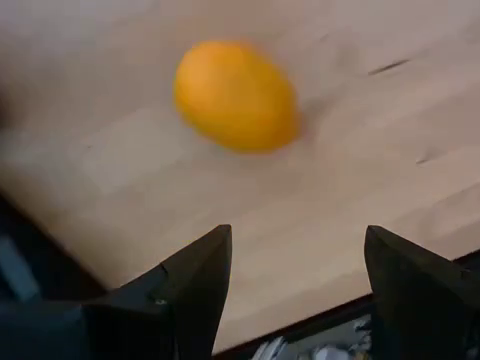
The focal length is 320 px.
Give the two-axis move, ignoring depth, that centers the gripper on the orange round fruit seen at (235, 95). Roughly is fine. 2 cm left / 4 cm up
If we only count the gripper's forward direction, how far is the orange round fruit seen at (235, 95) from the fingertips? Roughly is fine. 9 cm
